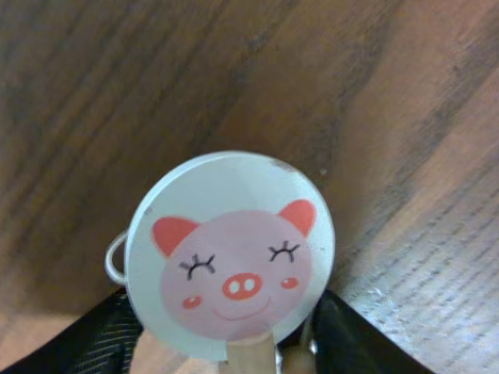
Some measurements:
**Is the pig toy at [237, 273] too wide relative to a 2 centimeters gripper opening? (yes/no)**
Yes.

**The wooden stick at [248, 368] is the goal: which vertical direction on screen gets the pig toy at [237, 273] there?**
Down.

